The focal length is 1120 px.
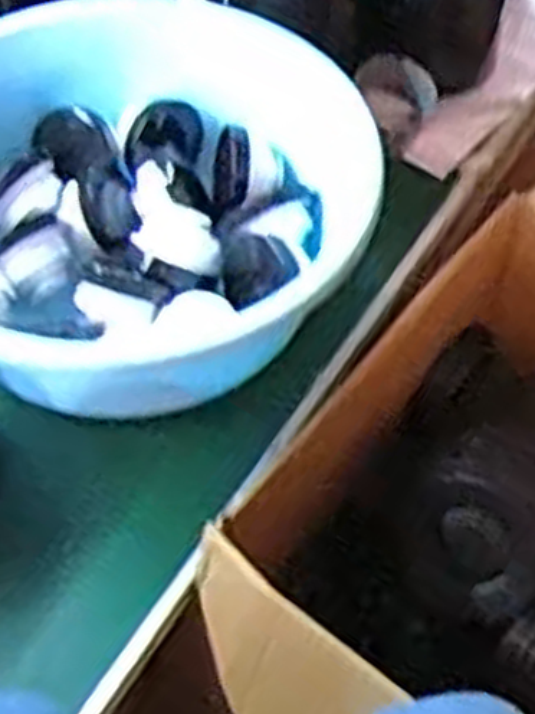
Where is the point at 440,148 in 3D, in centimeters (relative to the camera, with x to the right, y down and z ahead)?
(15.6, -18.7, 99.5)

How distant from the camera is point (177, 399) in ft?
2.641

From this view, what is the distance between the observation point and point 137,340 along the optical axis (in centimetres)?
81.1

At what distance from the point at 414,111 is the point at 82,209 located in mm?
319

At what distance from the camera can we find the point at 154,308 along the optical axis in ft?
2.724

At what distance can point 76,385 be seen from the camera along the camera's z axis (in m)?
0.783

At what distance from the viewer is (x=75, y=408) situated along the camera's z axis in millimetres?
795

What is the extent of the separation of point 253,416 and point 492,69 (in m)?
0.442

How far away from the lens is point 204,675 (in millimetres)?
722

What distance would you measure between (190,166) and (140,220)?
7.0 cm

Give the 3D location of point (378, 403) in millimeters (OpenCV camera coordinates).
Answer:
(96, 39, 975)

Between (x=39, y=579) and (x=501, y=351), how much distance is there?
1.512ft

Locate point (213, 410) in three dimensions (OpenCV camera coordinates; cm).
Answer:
(-3.9, 3.8, 81.6)

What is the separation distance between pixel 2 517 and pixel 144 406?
0.402ft

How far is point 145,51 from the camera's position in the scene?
40.26 inches

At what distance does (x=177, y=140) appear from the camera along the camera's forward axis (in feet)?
3.040

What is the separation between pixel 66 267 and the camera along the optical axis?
2.750 ft

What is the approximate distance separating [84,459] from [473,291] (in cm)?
37.8
